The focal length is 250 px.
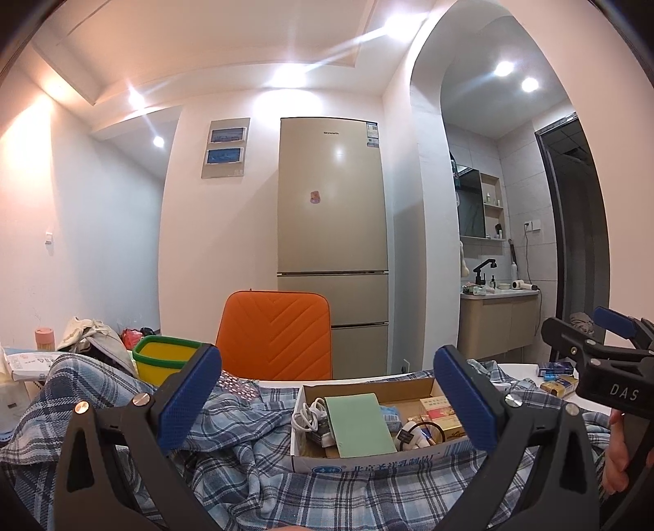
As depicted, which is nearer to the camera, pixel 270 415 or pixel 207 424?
pixel 207 424

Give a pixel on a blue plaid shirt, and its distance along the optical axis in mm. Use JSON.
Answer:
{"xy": [229, 445], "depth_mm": 225}

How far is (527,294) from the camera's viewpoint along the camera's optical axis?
1353 millimetres

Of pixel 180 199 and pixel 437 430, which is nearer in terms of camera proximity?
pixel 437 430

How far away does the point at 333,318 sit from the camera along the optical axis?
1.139 m

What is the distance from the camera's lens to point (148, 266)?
280.7cm

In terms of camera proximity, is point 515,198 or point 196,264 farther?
point 515,198

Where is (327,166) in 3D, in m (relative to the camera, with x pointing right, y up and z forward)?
(0.006, 0.514, 1.143)

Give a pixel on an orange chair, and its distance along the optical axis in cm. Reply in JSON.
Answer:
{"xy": [274, 335], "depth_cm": 69.9}

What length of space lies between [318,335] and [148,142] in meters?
2.853

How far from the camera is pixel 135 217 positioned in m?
2.513

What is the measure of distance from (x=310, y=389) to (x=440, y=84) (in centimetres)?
185.5

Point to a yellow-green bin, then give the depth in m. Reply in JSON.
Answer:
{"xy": [166, 362], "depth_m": 0.329}

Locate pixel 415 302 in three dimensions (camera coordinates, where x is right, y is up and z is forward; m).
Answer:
(0.524, -0.177, 1.409)

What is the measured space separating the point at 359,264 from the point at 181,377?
1.102m

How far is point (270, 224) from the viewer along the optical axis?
160.7 cm

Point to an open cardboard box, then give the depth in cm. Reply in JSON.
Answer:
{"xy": [368, 462], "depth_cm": 20.7}

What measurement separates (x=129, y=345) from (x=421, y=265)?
9.366 ft

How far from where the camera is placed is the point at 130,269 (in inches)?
96.76

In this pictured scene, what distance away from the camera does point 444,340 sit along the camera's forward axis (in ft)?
4.226

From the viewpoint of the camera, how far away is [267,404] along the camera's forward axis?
1.245 ft
